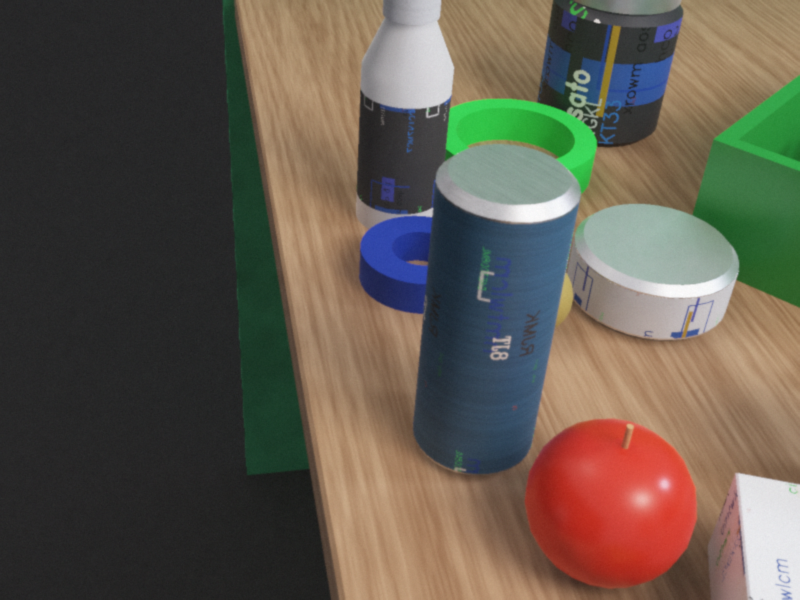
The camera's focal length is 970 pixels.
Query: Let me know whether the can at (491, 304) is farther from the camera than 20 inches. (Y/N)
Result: N
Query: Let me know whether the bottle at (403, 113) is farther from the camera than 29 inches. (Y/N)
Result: N
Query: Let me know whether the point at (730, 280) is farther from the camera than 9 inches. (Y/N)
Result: Y
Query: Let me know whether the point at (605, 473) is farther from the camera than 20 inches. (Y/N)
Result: N
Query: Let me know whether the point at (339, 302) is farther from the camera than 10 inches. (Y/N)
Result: Y
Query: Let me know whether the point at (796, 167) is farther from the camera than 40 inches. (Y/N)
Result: N
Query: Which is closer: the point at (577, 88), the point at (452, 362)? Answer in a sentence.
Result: Of the point at (577, 88) and the point at (452, 362), the one in front from the camera's view is the point at (452, 362).
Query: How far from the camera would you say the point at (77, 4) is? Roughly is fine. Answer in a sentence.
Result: The point at (77, 4) lies at roughly 99 inches from the camera.
